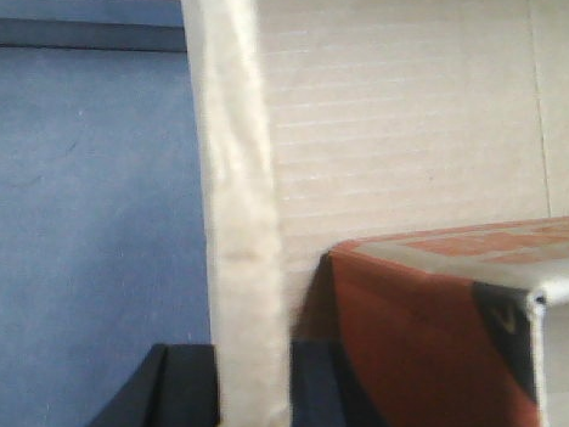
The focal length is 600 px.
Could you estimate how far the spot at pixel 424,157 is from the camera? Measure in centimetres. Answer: 24.1 centimetres
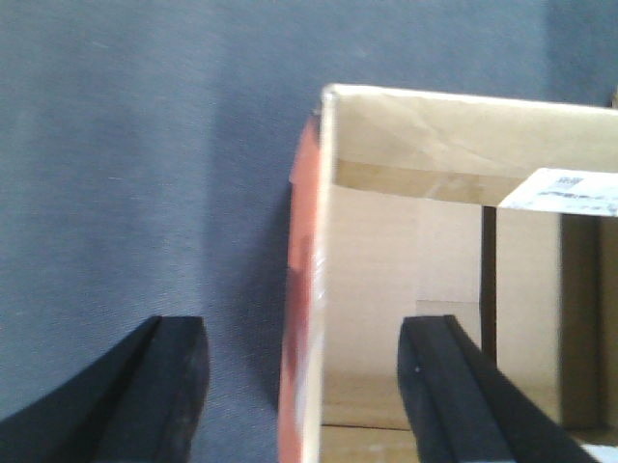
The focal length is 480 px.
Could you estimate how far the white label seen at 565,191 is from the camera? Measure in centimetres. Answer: 24.4 centimetres
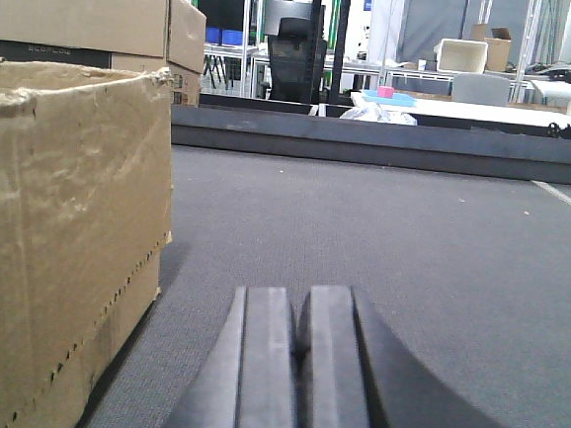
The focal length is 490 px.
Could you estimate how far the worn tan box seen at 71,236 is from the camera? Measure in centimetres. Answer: 24.8 centimetres
